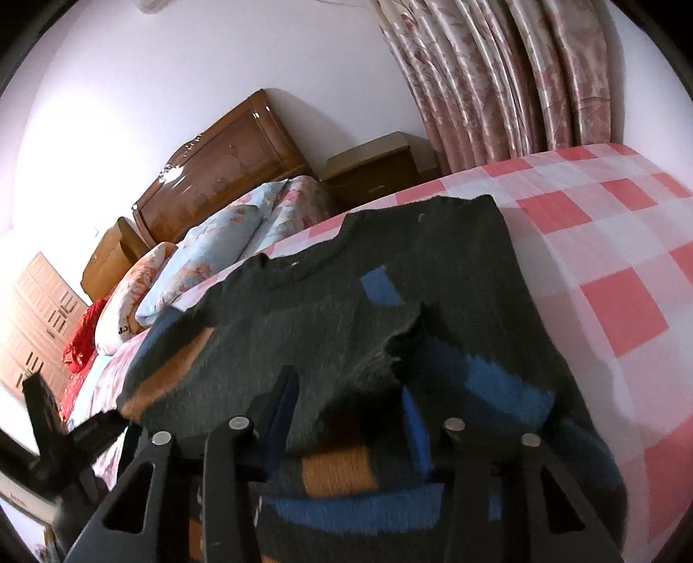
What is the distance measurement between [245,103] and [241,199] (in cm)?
61.9

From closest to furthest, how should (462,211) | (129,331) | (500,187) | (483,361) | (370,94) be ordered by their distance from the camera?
(483,361) → (462,211) → (500,187) → (129,331) → (370,94)

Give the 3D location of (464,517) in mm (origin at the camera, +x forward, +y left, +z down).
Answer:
(40, -26, 47)

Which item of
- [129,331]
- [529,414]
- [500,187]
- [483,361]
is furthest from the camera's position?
[129,331]

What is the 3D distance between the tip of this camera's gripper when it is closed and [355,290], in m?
0.081

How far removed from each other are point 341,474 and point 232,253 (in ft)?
3.236

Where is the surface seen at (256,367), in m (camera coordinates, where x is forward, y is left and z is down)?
(0.166, 0.058, 0.043)

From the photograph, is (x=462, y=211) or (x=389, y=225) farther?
(x=389, y=225)

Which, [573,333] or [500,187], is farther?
[500,187]

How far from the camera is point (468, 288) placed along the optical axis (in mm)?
140

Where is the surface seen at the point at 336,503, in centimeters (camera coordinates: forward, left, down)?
(10.8, 0.5, 10.2)

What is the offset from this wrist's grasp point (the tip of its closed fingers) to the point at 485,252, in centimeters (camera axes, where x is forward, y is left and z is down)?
(1.9, -8.6, -6.8)

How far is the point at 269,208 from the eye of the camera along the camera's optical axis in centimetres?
119.2

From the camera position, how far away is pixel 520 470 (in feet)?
0.164

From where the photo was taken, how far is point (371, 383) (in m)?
0.117

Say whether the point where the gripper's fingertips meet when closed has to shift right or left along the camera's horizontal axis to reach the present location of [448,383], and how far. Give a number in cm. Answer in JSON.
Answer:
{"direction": "right", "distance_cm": 4.7}

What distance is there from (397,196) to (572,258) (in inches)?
8.15

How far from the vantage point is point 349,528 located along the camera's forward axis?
96 millimetres

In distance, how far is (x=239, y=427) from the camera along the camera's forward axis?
73 millimetres

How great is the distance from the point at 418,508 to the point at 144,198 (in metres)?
2.422

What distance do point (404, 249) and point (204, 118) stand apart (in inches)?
71.83

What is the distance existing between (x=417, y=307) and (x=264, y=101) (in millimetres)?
1615

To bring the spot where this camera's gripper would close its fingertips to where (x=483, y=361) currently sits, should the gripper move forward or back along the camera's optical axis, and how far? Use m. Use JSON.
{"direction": "back", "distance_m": 0.022}

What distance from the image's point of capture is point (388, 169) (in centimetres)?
118.8

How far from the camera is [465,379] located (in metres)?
0.109

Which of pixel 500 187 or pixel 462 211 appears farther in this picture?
pixel 500 187

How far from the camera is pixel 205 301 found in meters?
0.321
